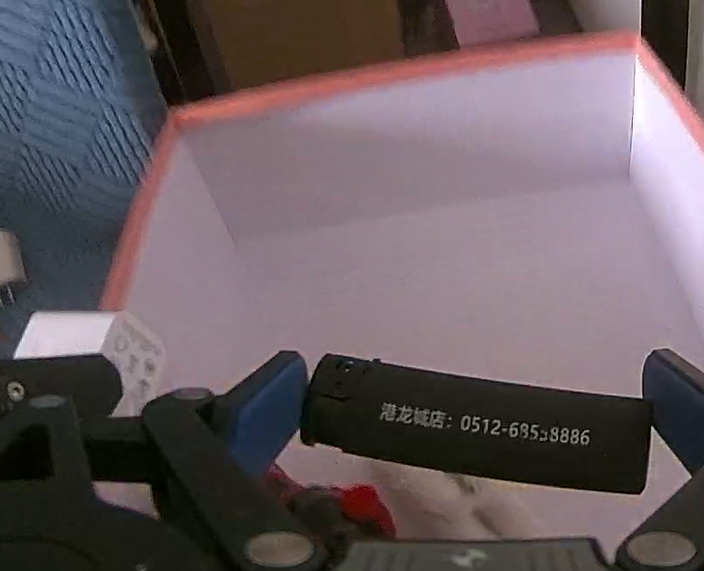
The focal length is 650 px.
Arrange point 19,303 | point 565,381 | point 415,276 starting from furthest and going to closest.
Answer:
point 19,303 > point 415,276 > point 565,381

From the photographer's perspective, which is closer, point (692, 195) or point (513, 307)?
point (692, 195)

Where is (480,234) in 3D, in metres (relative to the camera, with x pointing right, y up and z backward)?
(0.085, 0.034, -0.420)

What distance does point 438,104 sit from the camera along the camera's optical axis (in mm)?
388

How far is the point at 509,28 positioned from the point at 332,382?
1.142 metres

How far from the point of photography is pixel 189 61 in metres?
0.390

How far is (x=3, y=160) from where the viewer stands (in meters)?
0.450

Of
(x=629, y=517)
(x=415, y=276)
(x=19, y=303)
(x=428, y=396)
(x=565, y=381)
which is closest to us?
(x=428, y=396)

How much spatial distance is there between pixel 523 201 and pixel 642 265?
9.7 cm

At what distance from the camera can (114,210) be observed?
47.1 cm

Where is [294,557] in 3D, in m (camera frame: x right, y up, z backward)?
(-0.007, -0.027, -0.061)

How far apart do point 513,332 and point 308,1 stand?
2.470 ft

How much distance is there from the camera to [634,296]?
1.182 feet

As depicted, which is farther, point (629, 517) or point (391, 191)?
point (391, 191)

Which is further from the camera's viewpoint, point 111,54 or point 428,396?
point 111,54

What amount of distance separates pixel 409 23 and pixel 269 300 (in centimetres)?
94.2

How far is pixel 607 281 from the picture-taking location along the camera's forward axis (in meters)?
0.373

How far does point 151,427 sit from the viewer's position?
8.8cm

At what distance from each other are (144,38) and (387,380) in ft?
1.158

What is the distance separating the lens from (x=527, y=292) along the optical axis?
1.255 feet

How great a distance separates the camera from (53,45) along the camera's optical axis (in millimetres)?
380

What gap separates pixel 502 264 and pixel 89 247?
0.327 metres

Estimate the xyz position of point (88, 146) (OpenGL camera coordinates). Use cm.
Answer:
(-19.5, 9.5, -43.5)
